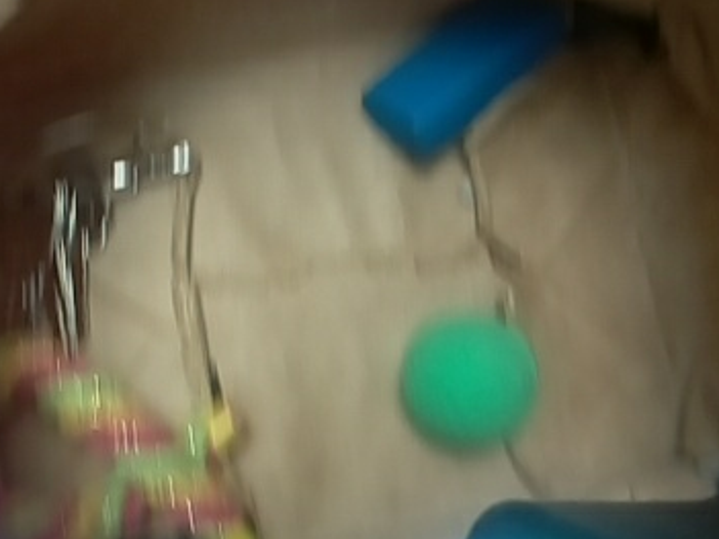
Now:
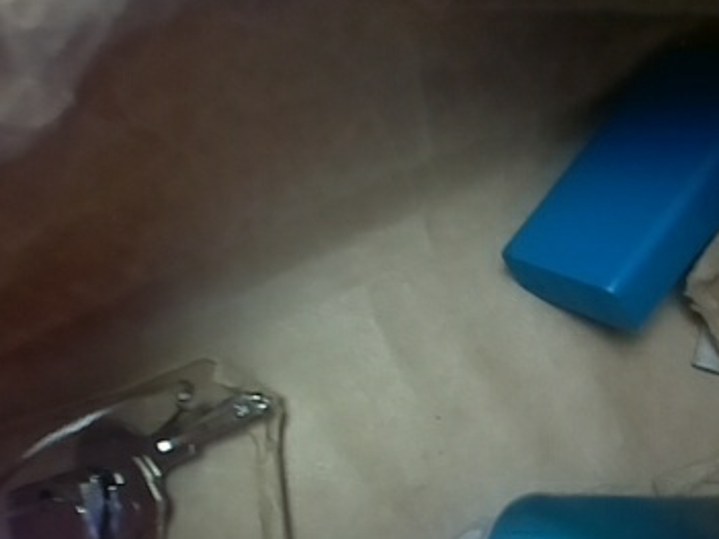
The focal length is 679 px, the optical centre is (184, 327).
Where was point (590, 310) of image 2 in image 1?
[402, 139]
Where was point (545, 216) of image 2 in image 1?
[393, 74]
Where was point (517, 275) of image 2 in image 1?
[367, 111]
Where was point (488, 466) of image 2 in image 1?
[319, 226]
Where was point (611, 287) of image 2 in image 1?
[415, 123]
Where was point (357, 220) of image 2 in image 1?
[276, 49]
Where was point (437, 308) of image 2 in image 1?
[313, 121]
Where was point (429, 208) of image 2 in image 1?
[325, 53]
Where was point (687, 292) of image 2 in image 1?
[463, 143]
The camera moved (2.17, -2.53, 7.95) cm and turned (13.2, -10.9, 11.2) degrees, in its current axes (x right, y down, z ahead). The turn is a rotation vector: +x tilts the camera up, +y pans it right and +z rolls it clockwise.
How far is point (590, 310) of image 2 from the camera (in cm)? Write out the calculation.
Same point in image 1: (402, 139)
Lens distortion: too large to triangulate
Depth ≈ 13.6 cm
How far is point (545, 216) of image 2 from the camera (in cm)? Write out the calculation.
Same point in image 1: (393, 74)
Lens distortion: too large to triangulate
Depth ≈ 14.3 cm
